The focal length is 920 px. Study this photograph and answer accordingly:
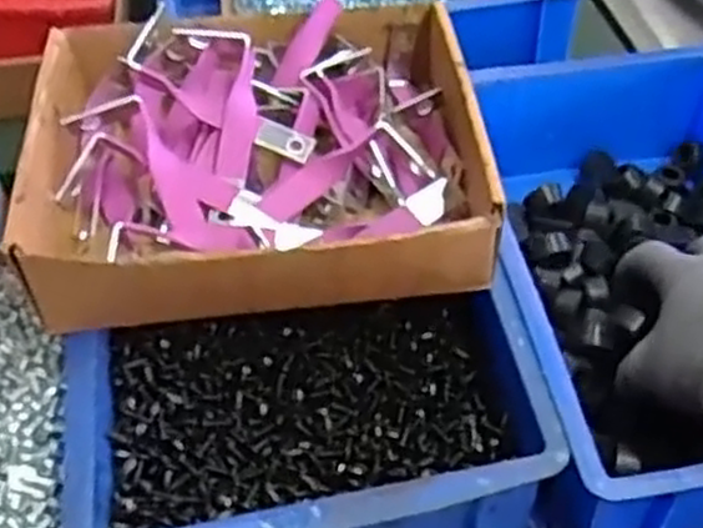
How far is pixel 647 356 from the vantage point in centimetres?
41.7

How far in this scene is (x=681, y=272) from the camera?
1.413 ft

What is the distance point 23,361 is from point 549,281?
27.5cm

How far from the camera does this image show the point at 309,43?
1.712 feet

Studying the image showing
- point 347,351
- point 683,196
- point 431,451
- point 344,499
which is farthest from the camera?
point 683,196

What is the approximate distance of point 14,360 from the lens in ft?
1.566

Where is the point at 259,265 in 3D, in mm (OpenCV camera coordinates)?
(-39, 1, 411)

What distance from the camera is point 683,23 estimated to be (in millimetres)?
768

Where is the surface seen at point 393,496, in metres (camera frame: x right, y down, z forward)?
(0.017, 0.095, 0.375)

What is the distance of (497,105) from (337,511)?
0.293m

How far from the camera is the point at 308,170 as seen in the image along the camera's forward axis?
1.558 feet

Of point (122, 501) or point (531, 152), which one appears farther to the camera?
point (531, 152)

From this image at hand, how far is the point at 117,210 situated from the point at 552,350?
0.233 meters

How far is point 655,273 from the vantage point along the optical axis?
0.454 metres

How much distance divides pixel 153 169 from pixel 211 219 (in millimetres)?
36

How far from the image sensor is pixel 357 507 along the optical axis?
0.374 metres

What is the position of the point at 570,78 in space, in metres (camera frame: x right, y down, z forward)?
(0.136, -0.116, 0.566)

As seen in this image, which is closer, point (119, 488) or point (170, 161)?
point (119, 488)

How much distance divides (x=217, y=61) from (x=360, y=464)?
242mm

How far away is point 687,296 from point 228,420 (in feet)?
0.742

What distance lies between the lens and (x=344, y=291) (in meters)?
0.426

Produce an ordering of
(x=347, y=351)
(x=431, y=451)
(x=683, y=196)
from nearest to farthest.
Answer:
(x=431, y=451) < (x=347, y=351) < (x=683, y=196)

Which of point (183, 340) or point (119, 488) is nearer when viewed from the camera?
point (119, 488)
